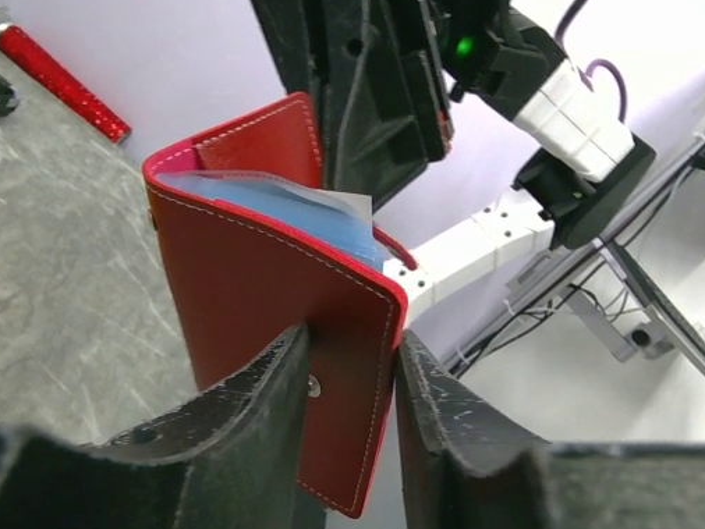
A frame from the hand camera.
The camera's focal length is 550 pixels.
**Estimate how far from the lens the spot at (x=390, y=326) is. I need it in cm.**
13.0 centimeters

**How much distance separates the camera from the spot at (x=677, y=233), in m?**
0.896 meters

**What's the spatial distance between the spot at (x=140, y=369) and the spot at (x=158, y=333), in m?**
0.056 meters

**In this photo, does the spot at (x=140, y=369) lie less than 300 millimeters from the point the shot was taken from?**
no

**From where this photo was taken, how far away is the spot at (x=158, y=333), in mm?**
523 millimeters

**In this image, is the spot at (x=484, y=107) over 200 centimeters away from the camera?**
no

